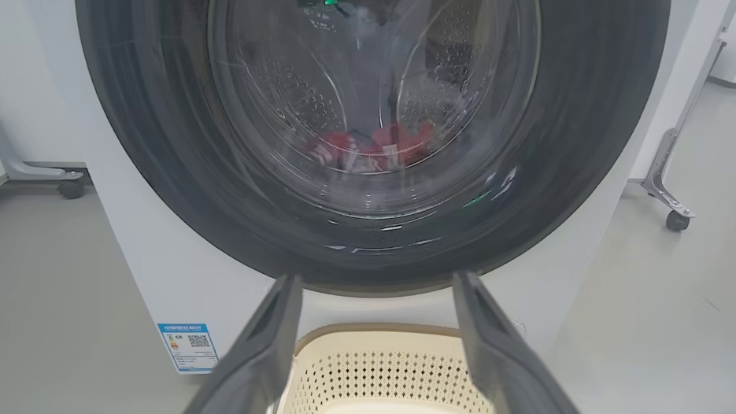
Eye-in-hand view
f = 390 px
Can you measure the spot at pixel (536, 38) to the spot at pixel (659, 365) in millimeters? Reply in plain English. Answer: Close to 603 mm.
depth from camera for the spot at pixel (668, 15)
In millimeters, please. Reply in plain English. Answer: It's roughly 287 mm from the lens.
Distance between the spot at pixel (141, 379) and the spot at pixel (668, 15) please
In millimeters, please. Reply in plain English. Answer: Straight line: 750 mm.
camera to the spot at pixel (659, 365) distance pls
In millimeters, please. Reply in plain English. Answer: Close to 624 mm.
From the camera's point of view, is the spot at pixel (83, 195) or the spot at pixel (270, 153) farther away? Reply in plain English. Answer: The farther one is the spot at pixel (83, 195).
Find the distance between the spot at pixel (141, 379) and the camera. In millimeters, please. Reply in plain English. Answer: Maybe 562 mm.
